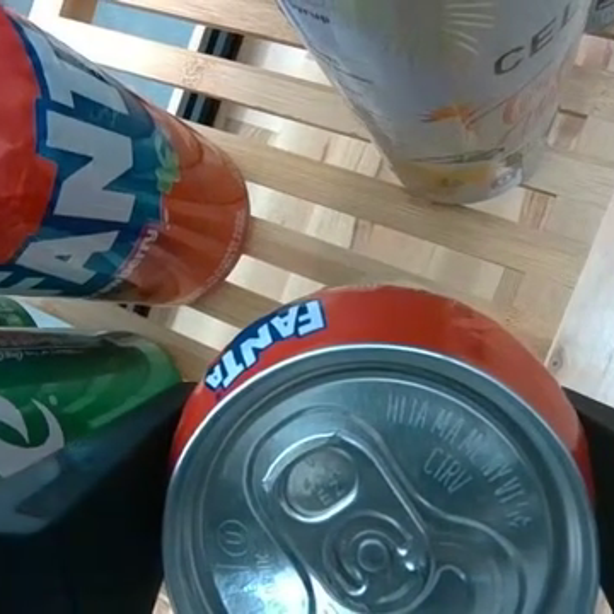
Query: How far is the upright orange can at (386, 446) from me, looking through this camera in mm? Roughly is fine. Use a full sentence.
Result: Measured from the camera, the upright orange can at (386, 446) is 74 millimetres away.
